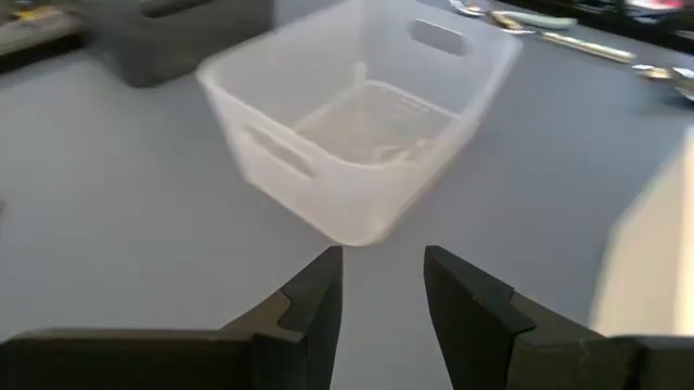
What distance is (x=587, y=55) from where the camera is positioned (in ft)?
1.34

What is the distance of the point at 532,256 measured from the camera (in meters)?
0.23

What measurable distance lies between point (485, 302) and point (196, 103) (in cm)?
32.1

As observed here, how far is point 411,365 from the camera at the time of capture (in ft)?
0.60

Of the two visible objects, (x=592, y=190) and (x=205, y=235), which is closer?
(x=205, y=235)

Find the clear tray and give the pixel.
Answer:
(358, 130)

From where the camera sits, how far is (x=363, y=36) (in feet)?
1.04

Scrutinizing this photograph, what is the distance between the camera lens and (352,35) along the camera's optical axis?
308 millimetres

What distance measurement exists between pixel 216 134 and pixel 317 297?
257mm

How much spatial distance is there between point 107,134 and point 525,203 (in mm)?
336

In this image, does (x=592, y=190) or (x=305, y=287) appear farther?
(x=592, y=190)

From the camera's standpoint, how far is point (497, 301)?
0.07 meters

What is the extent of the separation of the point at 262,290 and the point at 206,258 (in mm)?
44

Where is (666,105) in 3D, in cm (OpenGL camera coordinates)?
(31.7, 9.4, -34.8)

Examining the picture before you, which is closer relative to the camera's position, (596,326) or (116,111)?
(596,326)

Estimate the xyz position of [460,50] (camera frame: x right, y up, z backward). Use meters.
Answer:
(0.091, 0.123, -0.289)

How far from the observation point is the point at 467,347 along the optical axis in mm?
75

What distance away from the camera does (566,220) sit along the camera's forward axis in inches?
9.80
